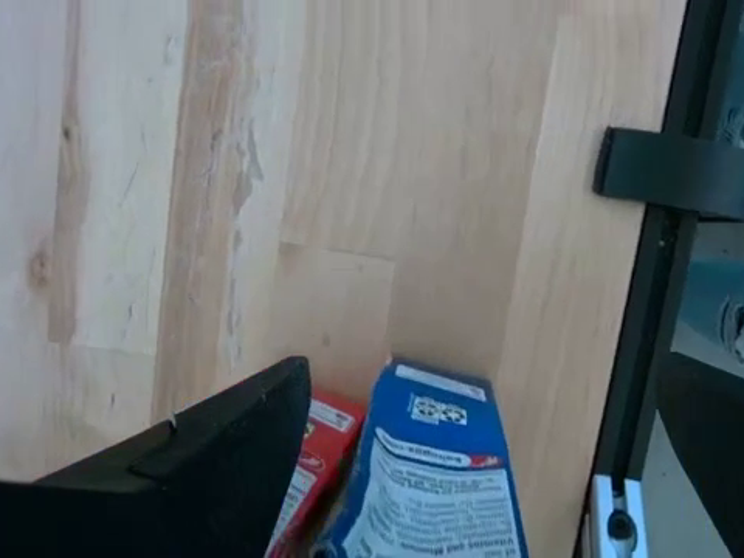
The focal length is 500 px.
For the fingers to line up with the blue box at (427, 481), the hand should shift 1.2cm to the left.
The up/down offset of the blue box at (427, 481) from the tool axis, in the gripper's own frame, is 3.1cm down.
